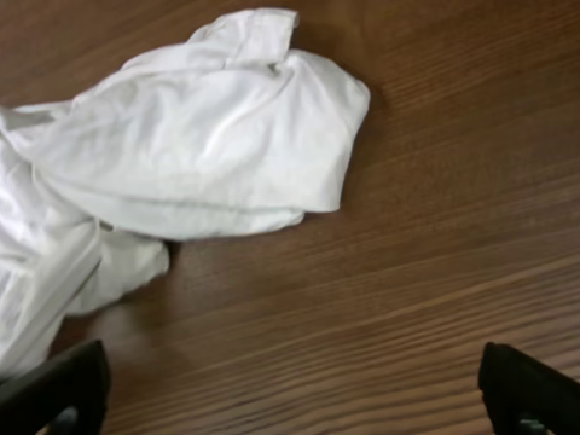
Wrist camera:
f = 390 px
Find the distance between point x=28, y=193 and the camera. Use cm. Number only. -> 27.7
Work out how far point x=121, y=376 is from the camera's viewpoint. Use cm. Number only. -> 29.4
How far does point x=296, y=288 lie from the point of view of this shot, in cm? Number only. -> 26.7
Identify the one closer to the camera: point x=520, y=39 or point x=115, y=383. -> point x=520, y=39
From this vantage point, how far off is point x=380, y=122, in cm? Number only. -> 26.3
Give me the direct distance from point x=28, y=193 to point x=404, y=196. Use cm. Number only. -> 25.8
From this vantage point, how far off is point x=404, y=196, in cm? Number only. -> 25.5
